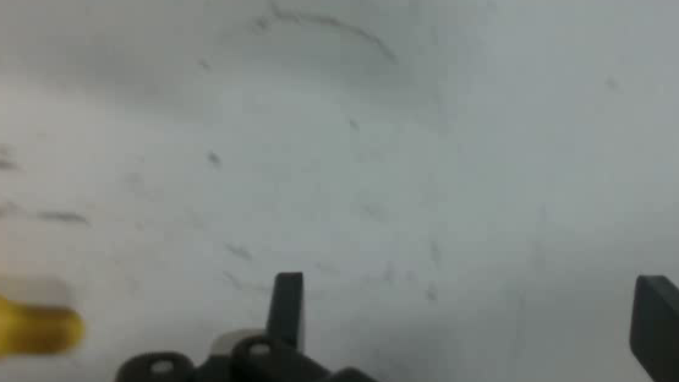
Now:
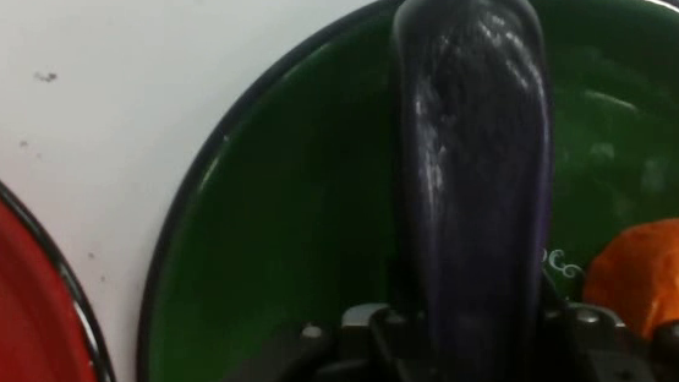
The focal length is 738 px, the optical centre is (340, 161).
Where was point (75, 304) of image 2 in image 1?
out of view
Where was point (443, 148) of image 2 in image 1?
out of view
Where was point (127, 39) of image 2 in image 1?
out of view
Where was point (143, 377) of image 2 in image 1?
out of view
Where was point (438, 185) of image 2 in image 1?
out of view
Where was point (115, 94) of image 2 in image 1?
out of view
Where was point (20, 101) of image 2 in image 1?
out of view
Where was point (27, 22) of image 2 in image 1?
out of view
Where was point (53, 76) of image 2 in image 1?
out of view
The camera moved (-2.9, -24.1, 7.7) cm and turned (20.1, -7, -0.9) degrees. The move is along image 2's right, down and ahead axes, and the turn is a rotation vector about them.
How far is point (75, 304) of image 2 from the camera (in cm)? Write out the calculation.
Match in image 1: out of view, so can't triangulate
Depth ≈ 21.5 cm
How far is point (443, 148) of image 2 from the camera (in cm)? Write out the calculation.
Match in image 1: out of view, so can't triangulate
Depth ≈ 15.4 cm
